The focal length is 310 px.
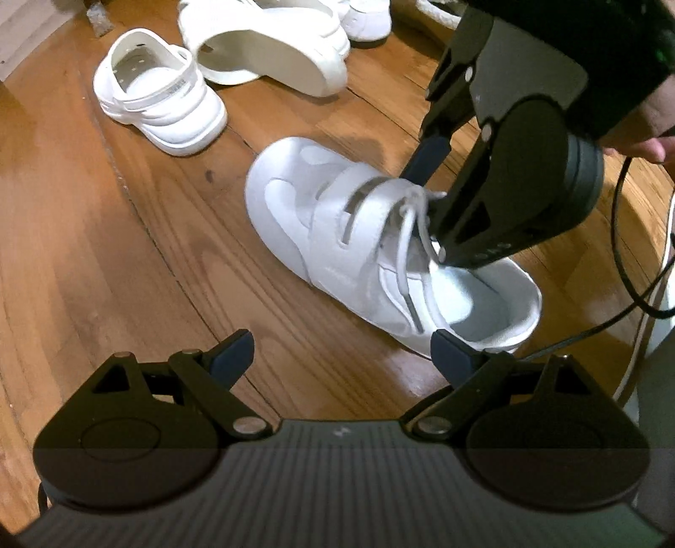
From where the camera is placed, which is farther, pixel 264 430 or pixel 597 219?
pixel 597 219

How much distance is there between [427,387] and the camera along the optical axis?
237 millimetres

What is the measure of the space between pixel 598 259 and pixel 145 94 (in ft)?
1.663

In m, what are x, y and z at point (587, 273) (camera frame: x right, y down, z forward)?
(0.268, 0.004, 0.269)

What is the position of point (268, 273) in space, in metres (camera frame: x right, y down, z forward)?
(-0.062, 0.003, 0.256)

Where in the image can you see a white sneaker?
[338, 236]

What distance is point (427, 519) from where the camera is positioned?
3.7cm

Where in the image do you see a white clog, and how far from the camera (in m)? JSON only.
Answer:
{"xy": [160, 106], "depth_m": 0.229}

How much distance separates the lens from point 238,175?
11.03 inches

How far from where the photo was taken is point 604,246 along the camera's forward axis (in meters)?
0.280

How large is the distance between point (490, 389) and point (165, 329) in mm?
257

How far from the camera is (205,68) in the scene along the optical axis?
282mm

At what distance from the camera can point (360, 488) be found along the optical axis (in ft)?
0.145

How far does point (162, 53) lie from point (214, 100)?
0.091 meters

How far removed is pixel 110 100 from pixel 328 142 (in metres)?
0.250

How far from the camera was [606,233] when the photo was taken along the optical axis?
284 mm

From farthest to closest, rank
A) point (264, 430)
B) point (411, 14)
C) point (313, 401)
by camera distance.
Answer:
point (411, 14), point (313, 401), point (264, 430)

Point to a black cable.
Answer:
[616, 246]

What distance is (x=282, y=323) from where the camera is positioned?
0.246 meters

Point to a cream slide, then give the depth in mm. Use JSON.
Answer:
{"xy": [270, 51], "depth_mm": 255}

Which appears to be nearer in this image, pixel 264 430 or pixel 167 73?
pixel 264 430
